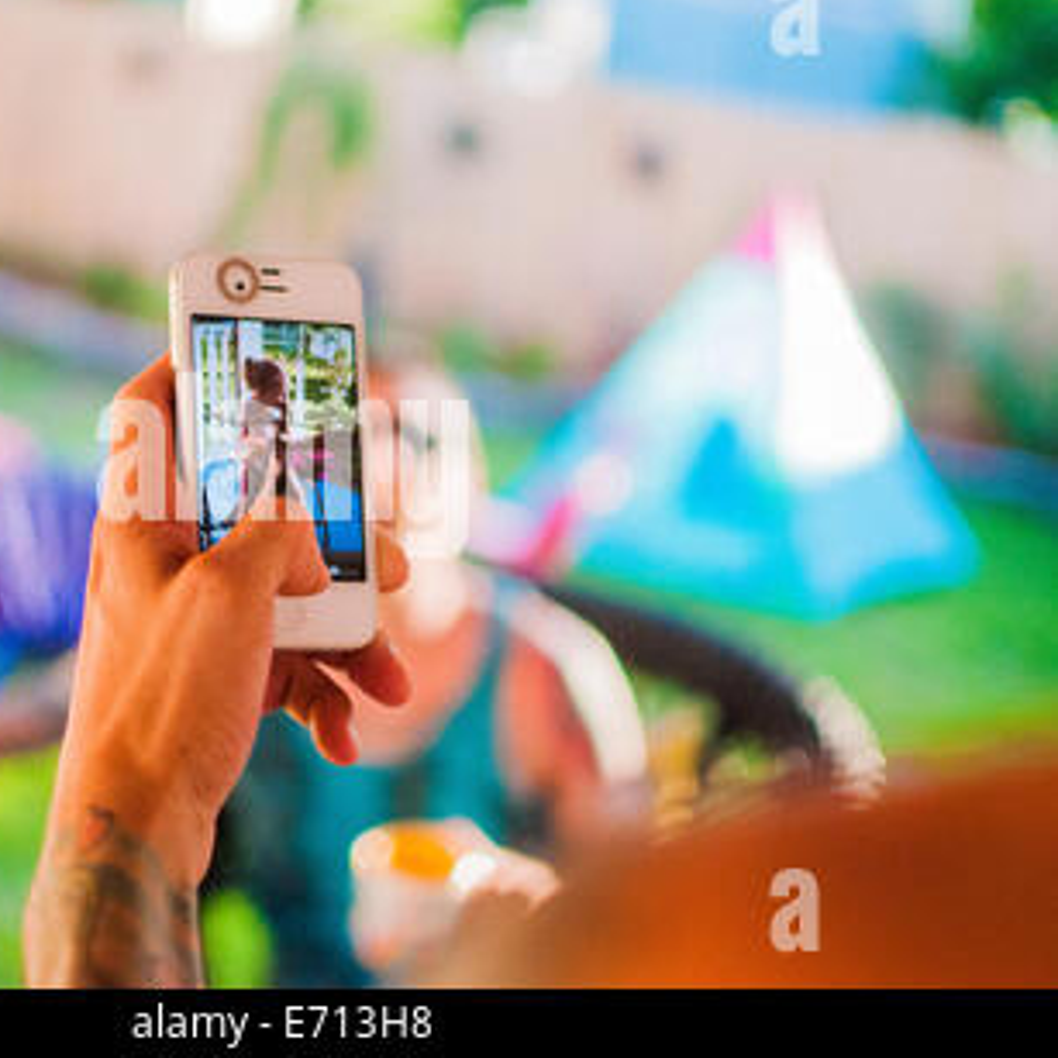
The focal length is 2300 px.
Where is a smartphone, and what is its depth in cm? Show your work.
Pixel: (277, 418)
Opposite edges: (239, 256), (332, 649)
Apparent span = √((332 - 239)² + (649 - 256)²) = 404 px
True span ≈ 11.6 cm
Distance from the camera = focal length × true span / apparent span = 2300 × 11.6 / 404 = 66.0 cm
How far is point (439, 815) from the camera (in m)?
0.839
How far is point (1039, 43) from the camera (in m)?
0.860
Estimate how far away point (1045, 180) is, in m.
0.870
